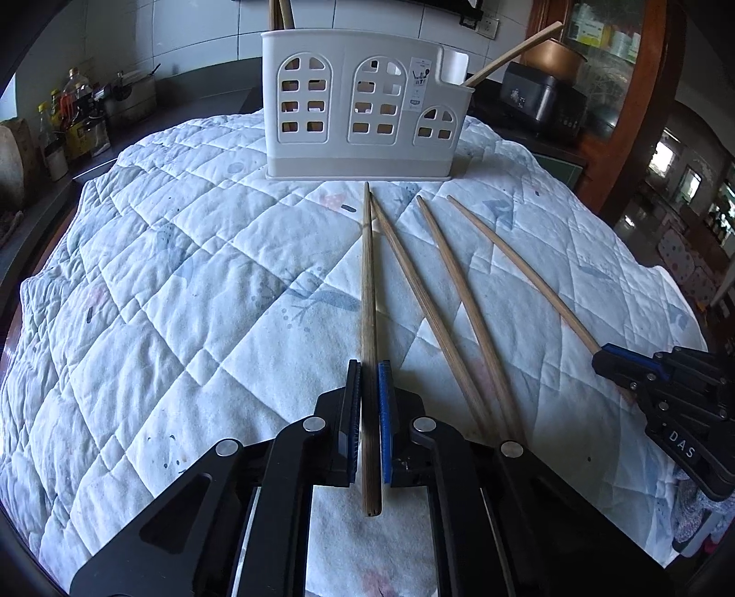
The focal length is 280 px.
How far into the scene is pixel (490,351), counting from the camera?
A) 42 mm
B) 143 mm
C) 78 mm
B
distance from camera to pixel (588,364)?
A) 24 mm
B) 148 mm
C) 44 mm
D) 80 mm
B
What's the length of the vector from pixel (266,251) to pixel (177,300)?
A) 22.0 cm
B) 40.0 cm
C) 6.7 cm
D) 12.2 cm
C
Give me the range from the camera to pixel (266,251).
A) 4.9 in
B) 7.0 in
B
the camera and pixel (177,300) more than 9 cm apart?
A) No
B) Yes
B
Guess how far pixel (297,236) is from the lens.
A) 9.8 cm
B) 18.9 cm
B
